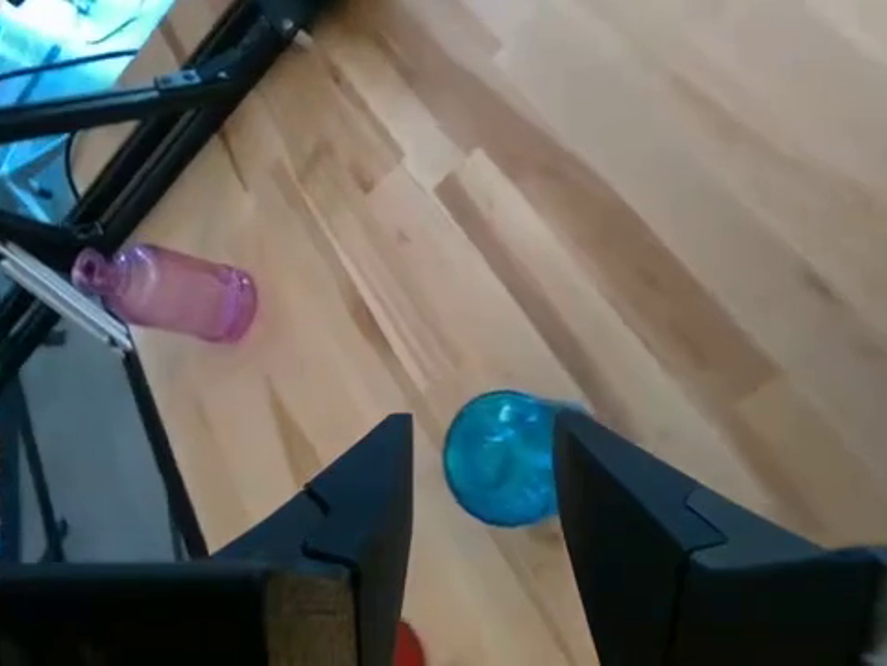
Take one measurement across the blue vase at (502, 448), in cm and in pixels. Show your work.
Real size ≈ 6.1 cm
Endpoints: (497, 524), (507, 391)
Apparent size = √((507 - 497)² + (524 - 391)²) = 133 px
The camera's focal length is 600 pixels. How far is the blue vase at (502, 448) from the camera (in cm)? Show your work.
Depth = focal length × real size / apparent size = 600 × 6.1 / 133 = 27.5 cm
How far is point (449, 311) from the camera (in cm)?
40.2
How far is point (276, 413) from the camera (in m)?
0.466
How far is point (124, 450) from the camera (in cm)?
185.1
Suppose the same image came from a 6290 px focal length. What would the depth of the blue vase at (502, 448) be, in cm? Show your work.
Depth = focal length × real size / apparent size = 6290 × 6.1 / 133 = 288.5 cm
